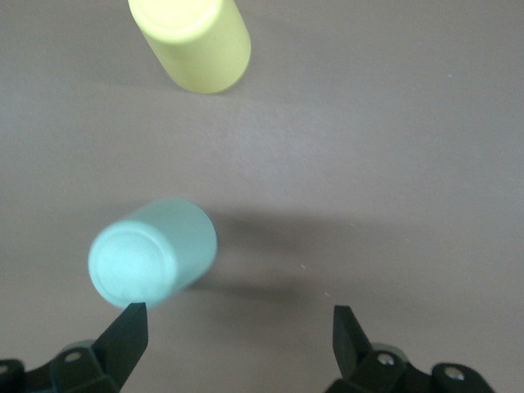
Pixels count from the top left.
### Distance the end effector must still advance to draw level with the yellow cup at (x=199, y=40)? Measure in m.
~0.044 m

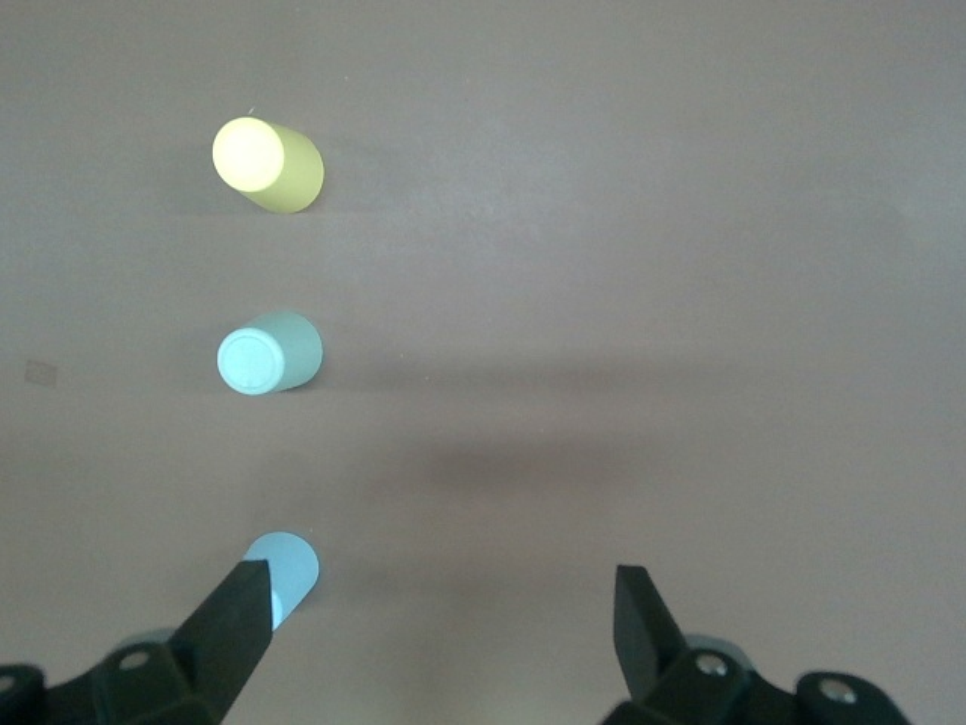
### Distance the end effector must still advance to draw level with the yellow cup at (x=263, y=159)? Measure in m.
~0.315 m

